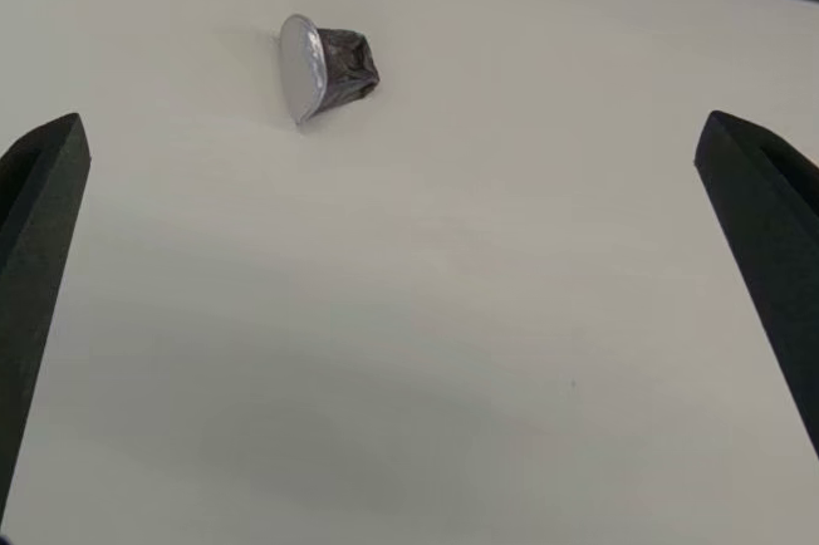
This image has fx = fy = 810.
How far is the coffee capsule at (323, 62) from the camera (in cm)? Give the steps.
Real size: about 3.1 cm
Edge pixels: (307, 17), (339, 107)
Size in pixels = sqrt((339 - 307)^2 + (107 - 17)^2) = 96 px
Distance = focal length * real size / size in pixels = 810 * 3.1 / 96 = 26.2 cm
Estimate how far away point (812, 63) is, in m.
0.284
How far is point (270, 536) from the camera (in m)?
0.262
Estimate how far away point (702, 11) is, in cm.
28.9
